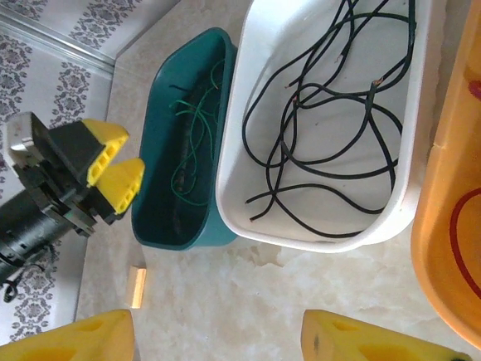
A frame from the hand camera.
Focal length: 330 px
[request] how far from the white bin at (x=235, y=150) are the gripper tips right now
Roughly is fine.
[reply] 0.23 meters
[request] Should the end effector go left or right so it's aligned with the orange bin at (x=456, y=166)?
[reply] Right
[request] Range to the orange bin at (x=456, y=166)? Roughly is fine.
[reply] 0.17 meters
